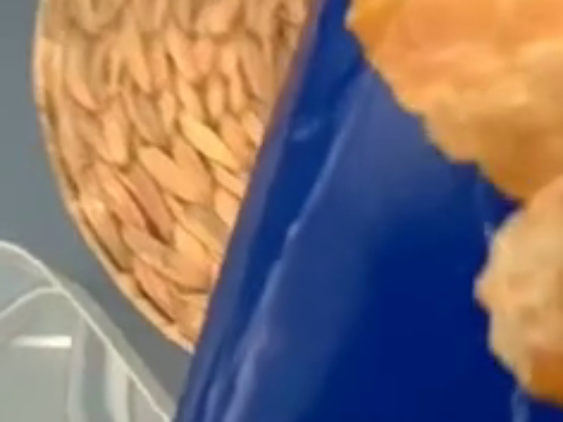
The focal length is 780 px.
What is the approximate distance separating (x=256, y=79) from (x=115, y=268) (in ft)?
0.36

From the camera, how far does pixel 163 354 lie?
37.3 centimetres

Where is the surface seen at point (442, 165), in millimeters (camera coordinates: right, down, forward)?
(13, -4, 63)

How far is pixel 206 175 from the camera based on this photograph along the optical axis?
378mm

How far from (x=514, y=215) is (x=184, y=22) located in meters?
0.35

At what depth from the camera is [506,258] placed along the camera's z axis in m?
0.06

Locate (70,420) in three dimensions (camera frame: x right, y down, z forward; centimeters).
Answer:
(-9.4, 9.6, 37.2)

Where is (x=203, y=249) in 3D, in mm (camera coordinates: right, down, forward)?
(-34, 18, 372)

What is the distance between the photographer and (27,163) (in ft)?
1.29

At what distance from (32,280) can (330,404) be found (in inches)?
13.57

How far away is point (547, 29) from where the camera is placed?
65 mm

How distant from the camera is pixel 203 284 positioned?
369 mm

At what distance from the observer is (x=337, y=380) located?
6.0 centimetres

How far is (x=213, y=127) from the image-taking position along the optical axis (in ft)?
1.25

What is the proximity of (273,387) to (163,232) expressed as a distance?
31.9 cm

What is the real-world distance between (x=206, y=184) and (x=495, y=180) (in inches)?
12.59

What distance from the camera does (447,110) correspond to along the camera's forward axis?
0.211 feet
